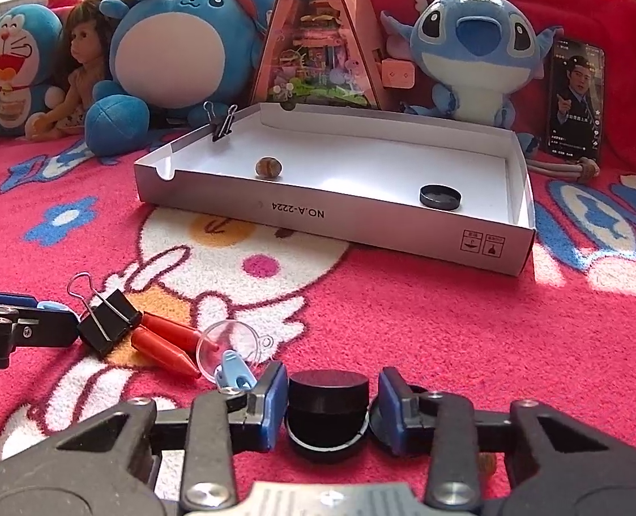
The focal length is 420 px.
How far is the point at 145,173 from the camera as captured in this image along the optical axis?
0.310 meters

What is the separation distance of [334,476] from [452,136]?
0.375 meters

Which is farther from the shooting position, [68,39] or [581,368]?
[68,39]

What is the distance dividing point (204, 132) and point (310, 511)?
1.302 feet

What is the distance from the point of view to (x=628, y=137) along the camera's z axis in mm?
415

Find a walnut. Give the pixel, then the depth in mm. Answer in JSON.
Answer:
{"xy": [268, 166], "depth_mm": 347}

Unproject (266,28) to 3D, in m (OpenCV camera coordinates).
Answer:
(-0.067, -0.290, 0.475)

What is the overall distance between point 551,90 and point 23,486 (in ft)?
1.842

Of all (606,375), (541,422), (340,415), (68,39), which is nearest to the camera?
(541,422)

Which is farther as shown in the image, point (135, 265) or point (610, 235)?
point (610, 235)

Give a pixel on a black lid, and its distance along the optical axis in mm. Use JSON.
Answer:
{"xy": [441, 196], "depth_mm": 319}

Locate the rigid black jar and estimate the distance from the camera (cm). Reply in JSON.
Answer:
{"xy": [328, 407], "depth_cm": 13.2}

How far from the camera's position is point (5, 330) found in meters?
0.127

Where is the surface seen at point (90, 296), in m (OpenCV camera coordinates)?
(-0.140, 0.023, 0.232)

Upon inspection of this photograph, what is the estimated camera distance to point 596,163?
39.3cm

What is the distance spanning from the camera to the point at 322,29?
44.4 centimetres

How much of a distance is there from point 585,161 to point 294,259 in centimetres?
37.1

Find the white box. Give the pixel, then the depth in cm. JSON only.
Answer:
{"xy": [338, 206], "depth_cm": 26.4}

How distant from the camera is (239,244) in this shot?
0.277 metres

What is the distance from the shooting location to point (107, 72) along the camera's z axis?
0.516 meters

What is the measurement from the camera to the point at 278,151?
0.416 meters
